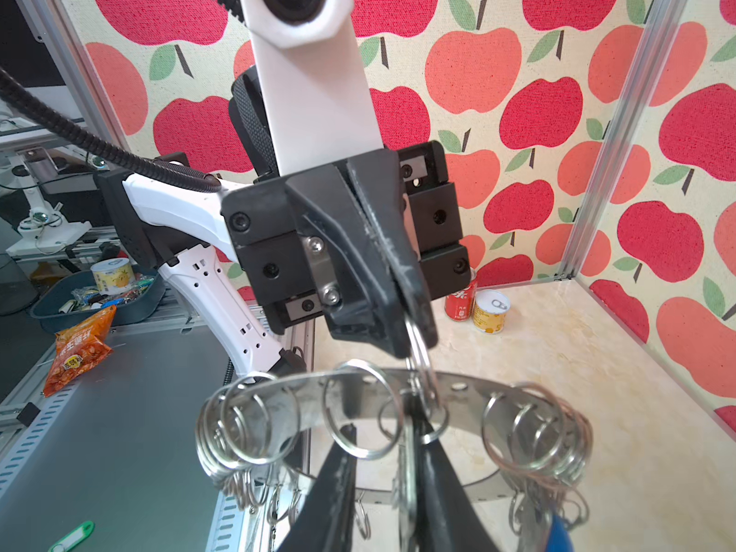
Nearer to camera: the spot at (631, 464), or the spot at (418, 467)?
=> spot at (418, 467)
Give the 3D distance separating the spot at (590, 309) and the spot at (715, 116). I need it in inches. Digits only.
=> 16.4
Check whether the distance from the camera to the spot at (166, 460) exceeds 14 in.
=> yes
